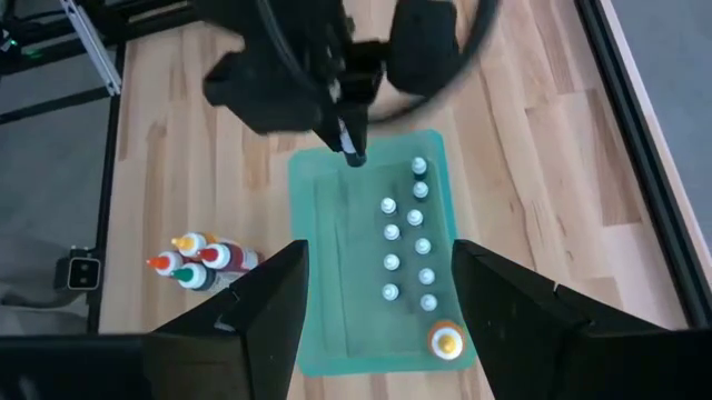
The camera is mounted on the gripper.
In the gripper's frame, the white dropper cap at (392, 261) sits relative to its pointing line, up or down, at sixteen centimetres down.
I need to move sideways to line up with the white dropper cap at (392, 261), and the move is three centimetres to the right.
